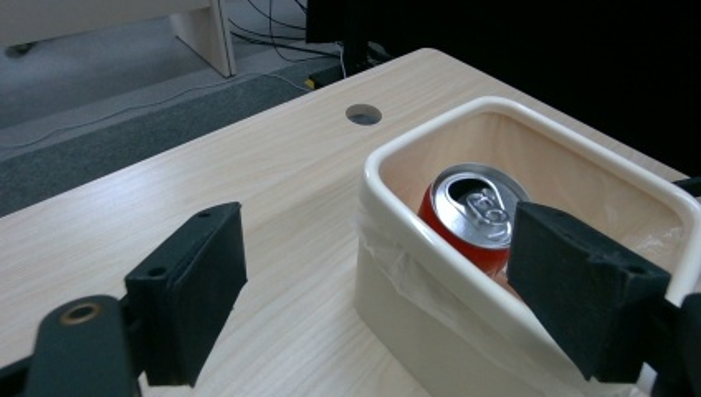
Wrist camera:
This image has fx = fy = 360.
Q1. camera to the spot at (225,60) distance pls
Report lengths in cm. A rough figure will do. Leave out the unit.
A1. 166

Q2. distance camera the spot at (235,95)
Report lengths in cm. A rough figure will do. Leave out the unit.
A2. 162

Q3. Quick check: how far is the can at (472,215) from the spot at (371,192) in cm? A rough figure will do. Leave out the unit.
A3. 5

